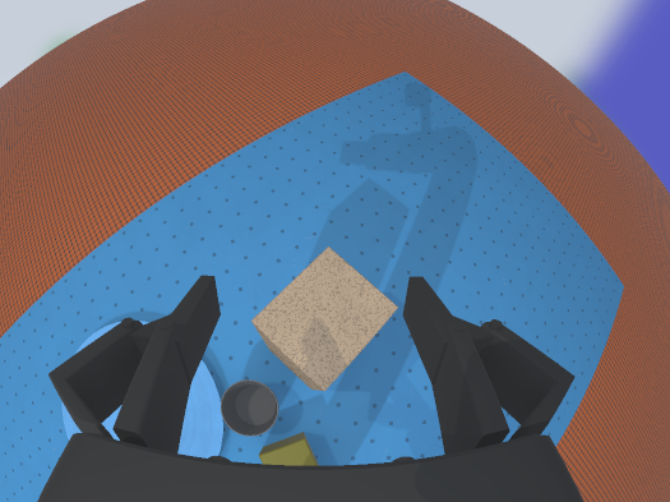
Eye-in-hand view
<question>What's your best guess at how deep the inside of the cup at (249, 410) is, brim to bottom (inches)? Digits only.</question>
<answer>2</answer>
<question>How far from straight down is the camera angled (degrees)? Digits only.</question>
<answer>26</answer>
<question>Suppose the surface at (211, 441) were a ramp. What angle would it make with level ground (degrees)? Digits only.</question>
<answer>14</answer>
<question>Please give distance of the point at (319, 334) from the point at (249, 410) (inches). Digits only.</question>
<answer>8</answer>
